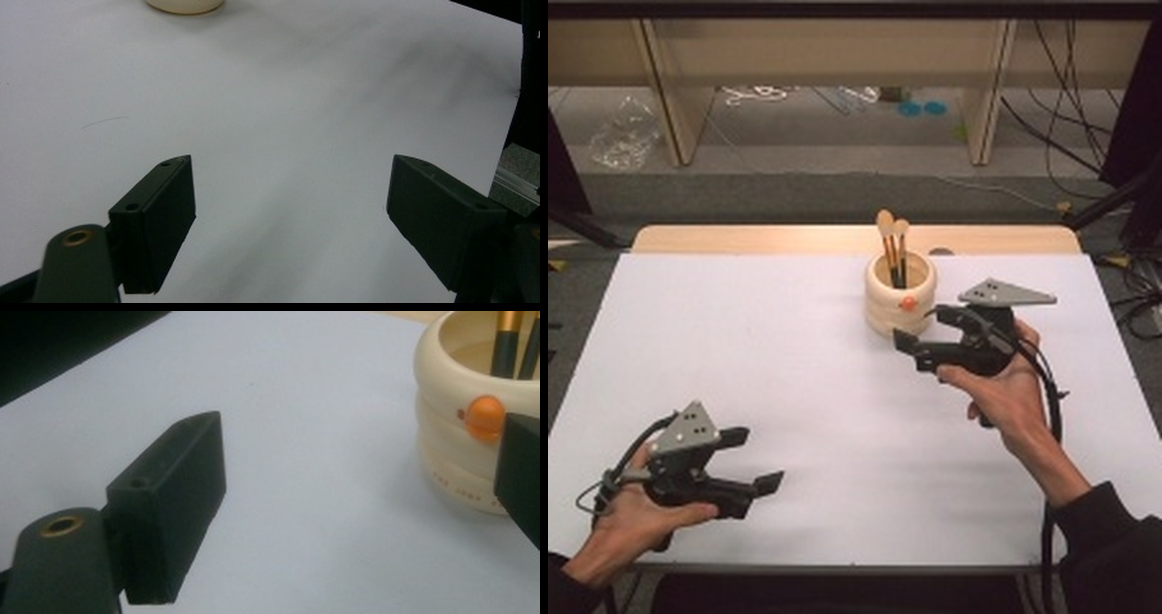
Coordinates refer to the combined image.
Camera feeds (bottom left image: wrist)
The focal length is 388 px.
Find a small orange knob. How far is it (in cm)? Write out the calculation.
Position in the image: (485, 417)
Edges: (471, 433), (502, 406)
Apparent size = sqrt((502 - 471)^2 + (433 - 406)^2) = 41 px
Real size: about 1.8 cm
Depth = focal length * real size / apparent size = 388 * 1.8 / 41 = 17.0 cm
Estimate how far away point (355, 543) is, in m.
0.234
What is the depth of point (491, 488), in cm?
20.9
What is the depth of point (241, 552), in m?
0.244
